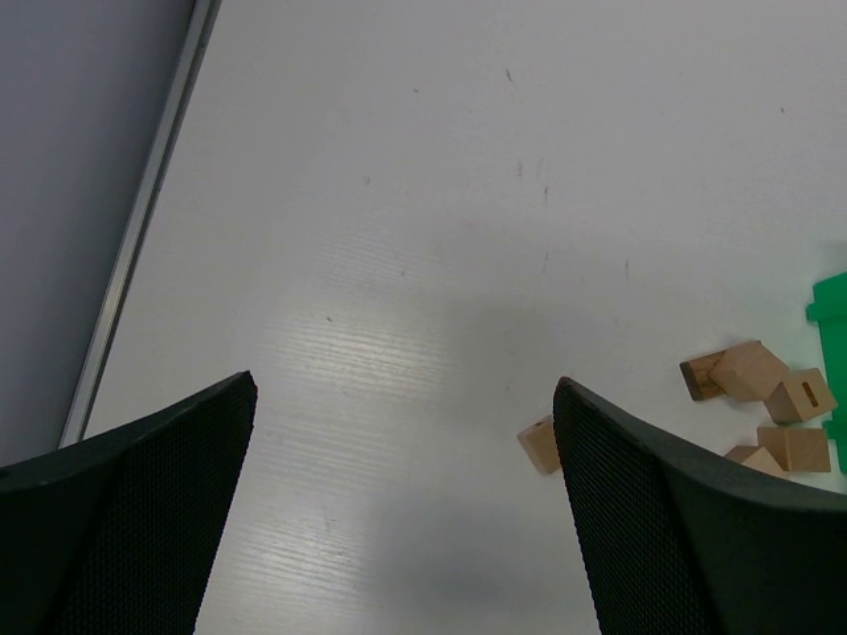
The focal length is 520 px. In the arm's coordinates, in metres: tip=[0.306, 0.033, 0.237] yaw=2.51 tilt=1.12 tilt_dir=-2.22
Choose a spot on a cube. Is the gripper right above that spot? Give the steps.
Cube: at (801, 450)
Going straight down, the gripper lands at: (403, 420)
Gap right in the image ≈ 0.274 m
Gap up in the image ≈ -0.017 m
Image right, in the arm's axes = (cos(yaw), sin(yaw)) = (cos(2.51), sin(2.51)) = (-0.807, 0.590)
Image up, in the arm's axes = (-sin(yaw), cos(yaw)) = (-0.590, -0.807)
Move = gap right * image right + gap up * image up = 0.274 * (-0.807, 0.590) + (-0.017) * (-0.590, -0.807) = (-0.211, 0.175) m
Target = tip + move = (0.306, 0.033) + (-0.211, 0.175) = (0.095, 0.208) m
Length of the move = sqrt((-0.211)^2 + 0.175^2) = 0.274 m
Lined up (within 0.02 m)? 0.274 >= 0.02, so no
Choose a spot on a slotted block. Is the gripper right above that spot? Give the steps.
Slotted block: at (755, 457)
Going straight down, the gripper lands at: (403, 420)
Gap right in the image ≈ 0.242 m
Gap up in the image ≈ -0.022 m
Image right, in the arm's axes = (cos(yaw), sin(yaw)) = (cos(2.51), sin(2.51)) = (-0.807, 0.590)
Image up, in the arm's axes = (-sin(yaw), cos(yaw)) = (-0.590, -0.807)
Move = gap right * image right + gap up * image up = 0.242 * (-0.807, 0.590) + (-0.022) * (-0.590, -0.807) = (-0.182, 0.161) m
Target = tip + move = (0.306, 0.033) + (-0.182, 0.161) = (0.124, 0.194) m
Length of the move = sqrt((-0.182)^2 + 0.161^2) = 0.243 m
Lined up (within 0.02 m)? 0.243 >= 0.02, so no
